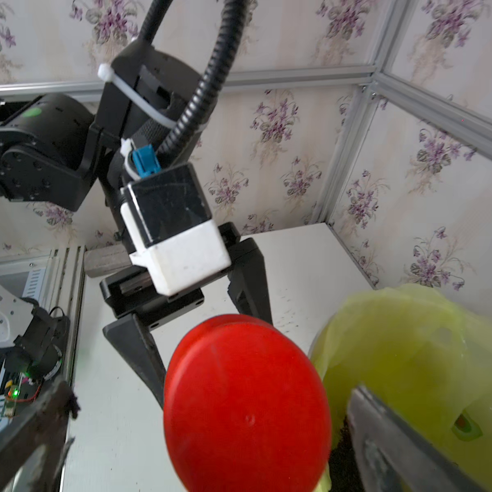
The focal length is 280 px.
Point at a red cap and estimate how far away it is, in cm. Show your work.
Location: (245, 417)
Opposite edges: (164, 403), (327, 403)
Apparent span = 327 - 164 = 163 px
Actual span ≈ 6.4 cm
Depth = focal length × actual span / apparent span = 280 × 6.4 / 163 = 11.0 cm
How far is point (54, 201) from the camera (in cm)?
21.1
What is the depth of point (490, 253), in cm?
47.0
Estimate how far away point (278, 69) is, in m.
0.580
